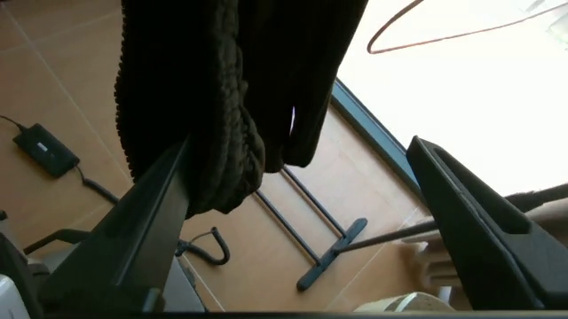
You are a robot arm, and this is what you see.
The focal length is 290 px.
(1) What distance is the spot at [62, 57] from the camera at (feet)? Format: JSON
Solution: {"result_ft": 4.4}
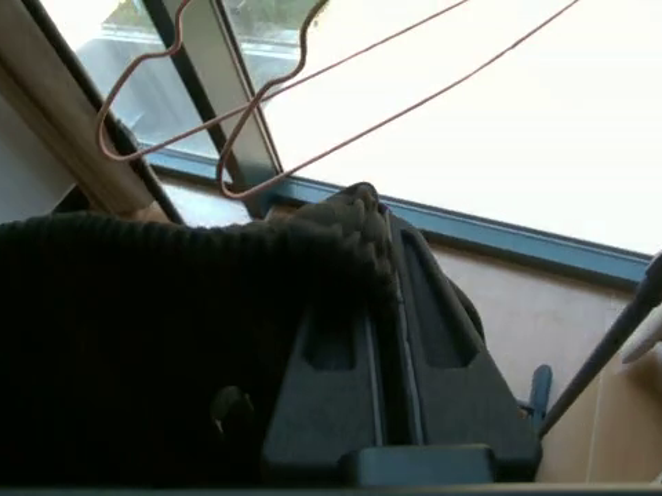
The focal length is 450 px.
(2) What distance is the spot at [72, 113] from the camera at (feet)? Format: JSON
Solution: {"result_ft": 5.0}
